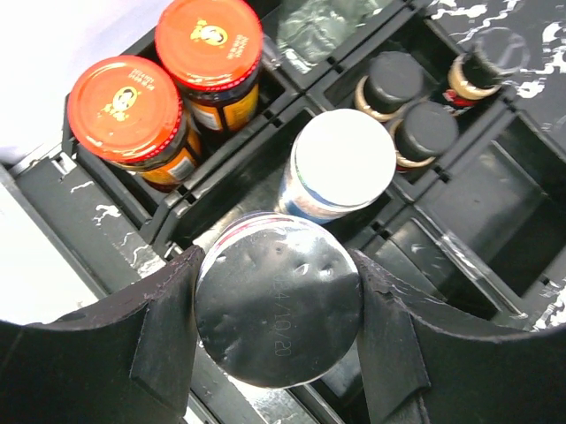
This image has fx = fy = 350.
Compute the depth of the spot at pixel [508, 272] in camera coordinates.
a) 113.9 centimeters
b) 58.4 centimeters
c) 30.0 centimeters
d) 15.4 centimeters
c) 30.0 centimeters
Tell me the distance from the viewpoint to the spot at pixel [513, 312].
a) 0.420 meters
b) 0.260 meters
b) 0.260 meters
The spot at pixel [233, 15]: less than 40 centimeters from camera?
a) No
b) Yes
b) Yes
